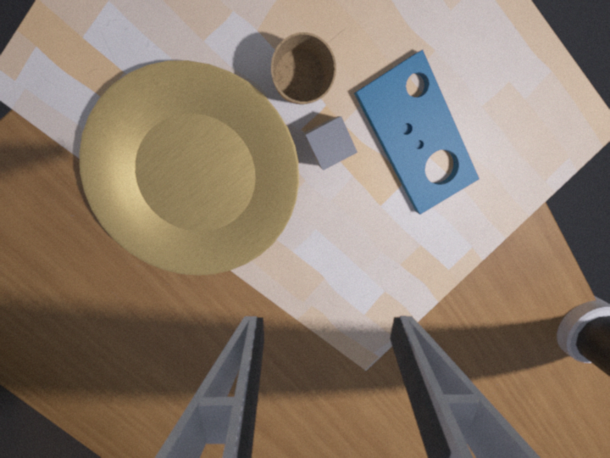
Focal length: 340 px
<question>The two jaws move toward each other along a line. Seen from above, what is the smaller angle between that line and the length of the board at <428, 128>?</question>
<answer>58 degrees</answer>
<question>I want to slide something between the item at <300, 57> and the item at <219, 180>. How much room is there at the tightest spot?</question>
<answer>12 millimetres</answer>
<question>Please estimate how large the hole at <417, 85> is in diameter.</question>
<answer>25 millimetres</answer>
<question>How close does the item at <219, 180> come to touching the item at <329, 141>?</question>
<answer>13 millimetres</answer>
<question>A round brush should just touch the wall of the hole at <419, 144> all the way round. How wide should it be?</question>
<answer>10 millimetres</answer>
